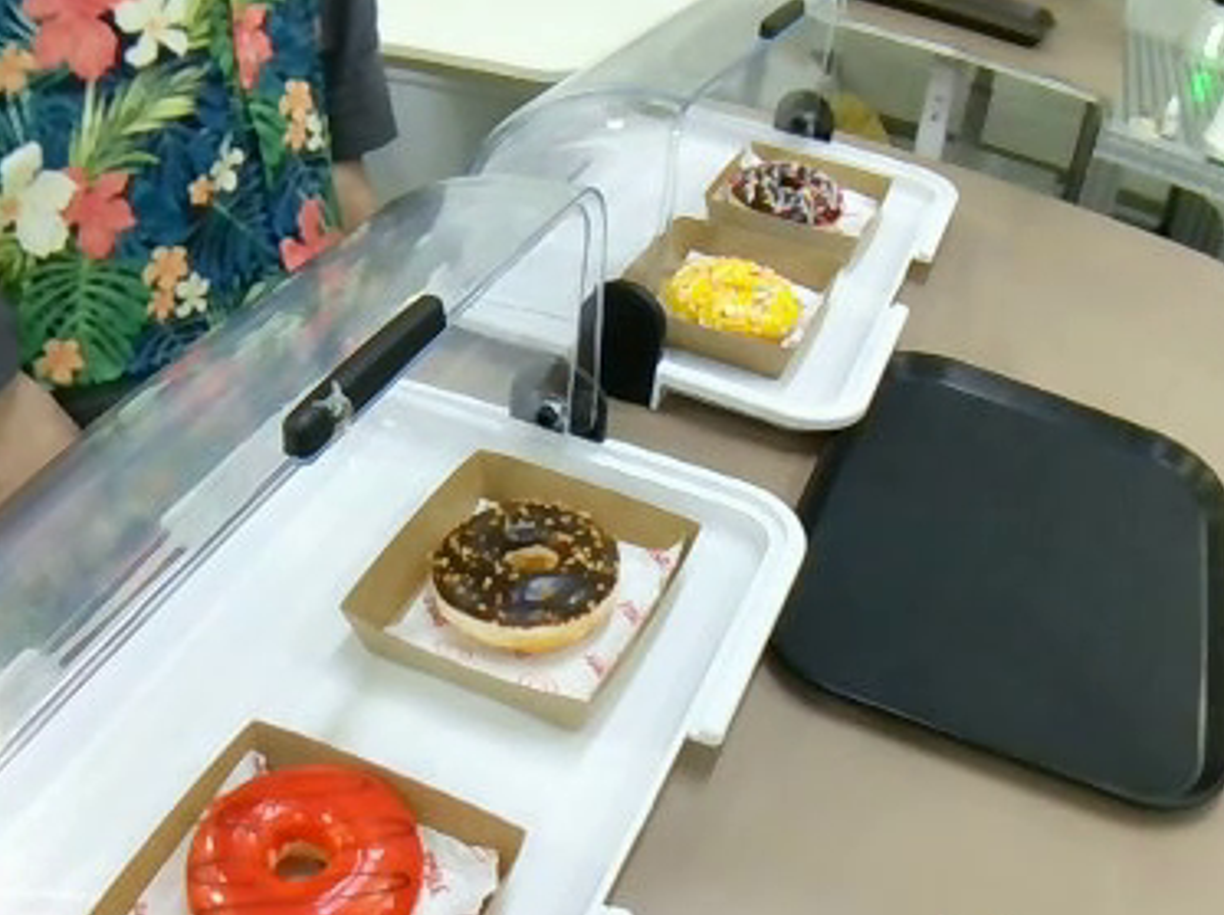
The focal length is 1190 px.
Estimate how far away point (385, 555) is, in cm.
57.5
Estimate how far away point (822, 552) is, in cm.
65.2
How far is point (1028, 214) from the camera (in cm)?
102.2
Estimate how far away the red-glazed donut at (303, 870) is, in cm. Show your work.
Physical span ≈ 9.1 cm
Opposite edges: (188, 874), (421, 874)
Span in the image = 421 - 188 = 233 px
Depth = focal length · physical span / span in the image = 1190 · 9.1 / 233 = 46.5 cm
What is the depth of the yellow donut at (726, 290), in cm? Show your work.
Physical span ≈ 9.4 cm
Opposite edges: (668, 282), (803, 309)
Span in the image = √((803 - 668)² + (309 - 282)²) = 138 px
Depth = focal length · physical span / span in the image = 1190 · 9.4 / 138 = 81.1 cm
